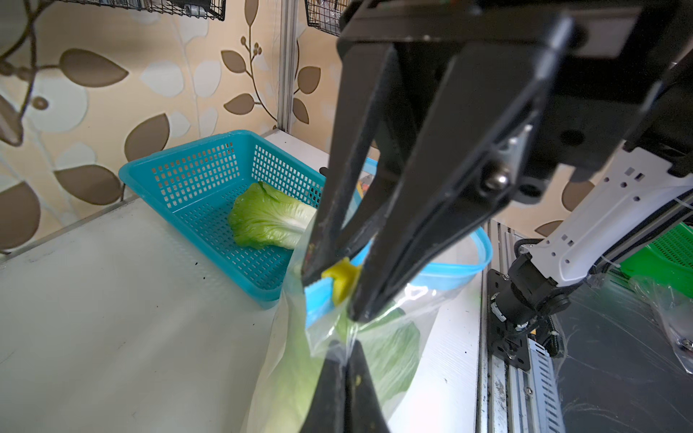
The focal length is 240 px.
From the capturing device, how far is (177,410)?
28.5 cm

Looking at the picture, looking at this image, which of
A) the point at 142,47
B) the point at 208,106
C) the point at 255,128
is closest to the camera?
the point at 142,47

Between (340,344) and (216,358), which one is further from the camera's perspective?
(216,358)

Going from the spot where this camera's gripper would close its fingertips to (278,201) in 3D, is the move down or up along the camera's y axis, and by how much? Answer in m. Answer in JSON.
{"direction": "up", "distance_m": 0.075}

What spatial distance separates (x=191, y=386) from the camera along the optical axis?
0.303m

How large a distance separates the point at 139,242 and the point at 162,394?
250 mm

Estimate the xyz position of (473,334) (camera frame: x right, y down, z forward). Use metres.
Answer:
(0.235, 0.205, 0.444)

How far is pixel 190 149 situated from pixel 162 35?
0.198m

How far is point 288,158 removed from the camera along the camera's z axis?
51.8 centimetres

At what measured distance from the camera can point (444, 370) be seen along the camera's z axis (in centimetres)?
38.8

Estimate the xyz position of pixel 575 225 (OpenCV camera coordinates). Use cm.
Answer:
(32.4, 1.3, 34.0)

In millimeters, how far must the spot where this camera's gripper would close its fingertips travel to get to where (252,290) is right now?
290

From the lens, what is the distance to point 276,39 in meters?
0.697

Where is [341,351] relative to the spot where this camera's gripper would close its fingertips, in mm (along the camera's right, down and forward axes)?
(-1, -7, -13)

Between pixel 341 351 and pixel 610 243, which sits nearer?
pixel 341 351

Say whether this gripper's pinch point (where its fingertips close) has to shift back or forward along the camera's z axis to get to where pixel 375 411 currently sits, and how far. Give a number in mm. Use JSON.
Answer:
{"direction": "back", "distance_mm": 34}

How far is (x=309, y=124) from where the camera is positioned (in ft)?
2.784

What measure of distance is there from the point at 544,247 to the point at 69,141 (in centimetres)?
78.3

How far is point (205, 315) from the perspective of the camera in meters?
0.365

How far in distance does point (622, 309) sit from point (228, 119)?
1077mm

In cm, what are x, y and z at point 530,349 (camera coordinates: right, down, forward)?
(33.9, 22.9, 44.1)

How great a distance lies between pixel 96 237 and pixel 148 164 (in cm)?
14.8

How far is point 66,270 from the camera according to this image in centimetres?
36.7

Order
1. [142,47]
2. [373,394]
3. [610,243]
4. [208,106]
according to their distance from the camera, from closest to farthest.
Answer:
[373,394] → [610,243] → [142,47] → [208,106]

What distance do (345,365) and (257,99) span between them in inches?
31.31

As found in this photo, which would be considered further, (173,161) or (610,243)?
(173,161)

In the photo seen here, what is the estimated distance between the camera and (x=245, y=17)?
0.582 metres
